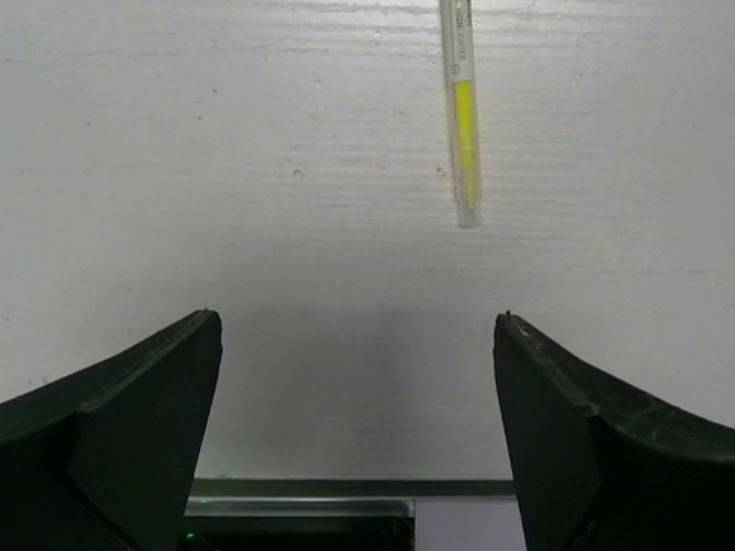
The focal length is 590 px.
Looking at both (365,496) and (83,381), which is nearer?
(83,381)

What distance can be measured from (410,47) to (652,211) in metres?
0.111

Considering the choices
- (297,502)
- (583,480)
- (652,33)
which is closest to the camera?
(583,480)

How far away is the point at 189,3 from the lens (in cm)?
21.0

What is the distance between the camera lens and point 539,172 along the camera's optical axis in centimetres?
22.1

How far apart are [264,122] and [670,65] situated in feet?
0.493

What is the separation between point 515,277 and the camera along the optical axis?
0.764ft

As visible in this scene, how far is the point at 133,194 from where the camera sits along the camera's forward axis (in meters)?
0.230

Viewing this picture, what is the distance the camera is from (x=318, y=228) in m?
0.230

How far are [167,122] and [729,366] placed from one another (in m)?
0.244

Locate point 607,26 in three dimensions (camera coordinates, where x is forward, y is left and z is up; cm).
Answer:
(20.6, -8.6, 8.9)

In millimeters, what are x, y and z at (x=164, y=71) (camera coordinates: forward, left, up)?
(216, 75, 75)

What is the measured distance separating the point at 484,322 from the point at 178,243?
0.126m

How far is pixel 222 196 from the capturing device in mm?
228

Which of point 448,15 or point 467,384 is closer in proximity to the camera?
point 448,15

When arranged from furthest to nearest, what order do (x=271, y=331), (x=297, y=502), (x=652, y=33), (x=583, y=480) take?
(x=297, y=502) > (x=271, y=331) > (x=652, y=33) > (x=583, y=480)

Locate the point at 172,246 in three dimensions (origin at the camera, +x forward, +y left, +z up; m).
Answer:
(0.235, 0.077, 0.012)

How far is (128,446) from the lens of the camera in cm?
9.8

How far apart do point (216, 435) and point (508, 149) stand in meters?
0.170

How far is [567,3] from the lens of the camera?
0.205 metres

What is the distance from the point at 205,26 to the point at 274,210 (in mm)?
71

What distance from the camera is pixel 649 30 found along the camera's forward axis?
0.677 feet
